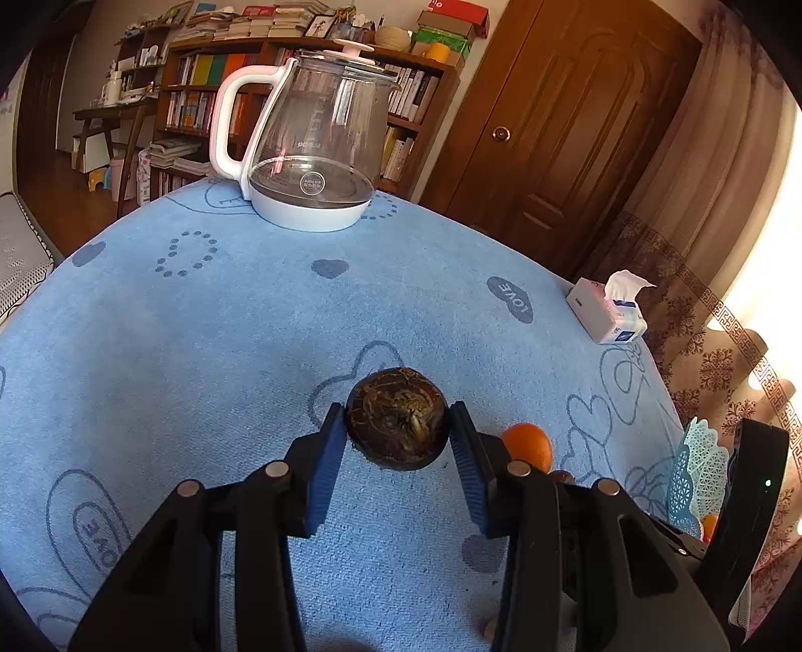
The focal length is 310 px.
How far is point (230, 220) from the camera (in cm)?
26.0
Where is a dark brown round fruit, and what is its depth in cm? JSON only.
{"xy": [396, 415], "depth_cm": 10.8}
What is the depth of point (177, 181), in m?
1.289
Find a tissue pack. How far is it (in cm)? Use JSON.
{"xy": [608, 320], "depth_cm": 34.0}
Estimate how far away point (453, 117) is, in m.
1.045
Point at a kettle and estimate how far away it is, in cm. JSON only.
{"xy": [307, 170], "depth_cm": 26.3}
